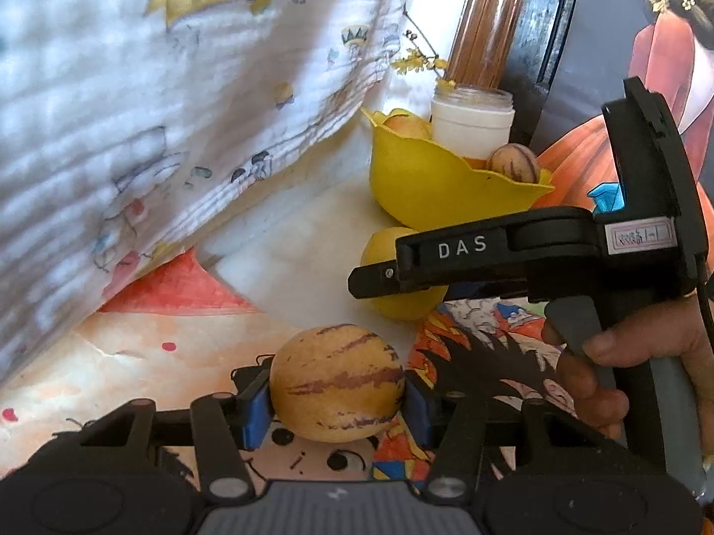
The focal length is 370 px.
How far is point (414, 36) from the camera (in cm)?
31.5
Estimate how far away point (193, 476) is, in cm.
13.1
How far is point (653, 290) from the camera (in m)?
0.114
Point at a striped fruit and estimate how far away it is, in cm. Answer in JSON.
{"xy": [336, 379], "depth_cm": 11.6}
